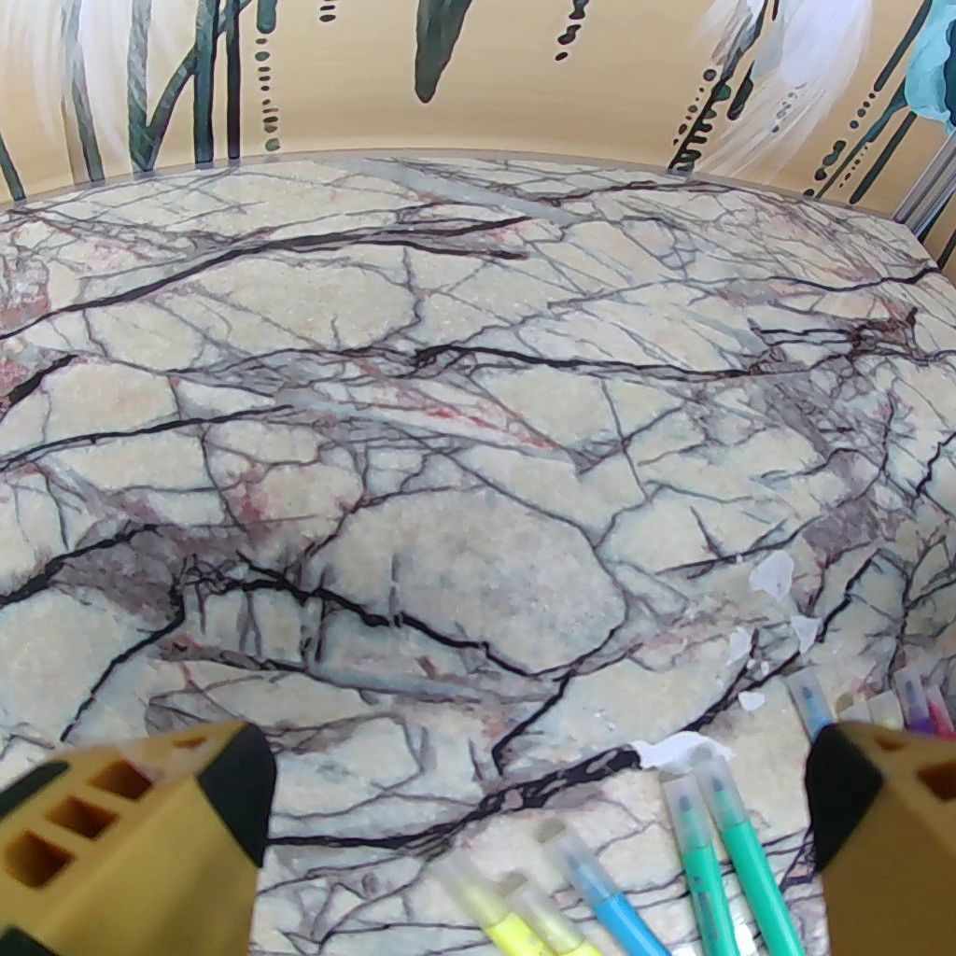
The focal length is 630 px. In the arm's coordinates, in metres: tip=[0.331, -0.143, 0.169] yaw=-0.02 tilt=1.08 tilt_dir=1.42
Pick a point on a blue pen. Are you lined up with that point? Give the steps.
Blue pen: pixel (570, 854)
Where the gripper would land if lowered straight down: (421, 792)
Gap right in the picture ~ 0.062 m
Gap up in the picture ~ -0.027 m
Picture right, in the arm's axes = (cos(yaw), sin(yaw)) = (cos(-0.02), sin(-0.02)) = (1.000, -0.020)
Picture up, in the arm's axes = (-sin(yaw), cos(yaw)) = (0.020, 1.000)
Move = gap right * picture right + gap up * picture up = 0.062 * (1.000, -0.020) + (-0.027) * (0.020, 1.000) = (0.061, -0.028) m
New position = tip + move = (0.331, -0.143) + (0.061, -0.028) = (0.392, -0.171) m
Length of the move = sqrt(0.061**2 + (-0.028)**2) = 0.067 m
Lined up (within 0.02 m)? 0.067 >= 0.02, so no
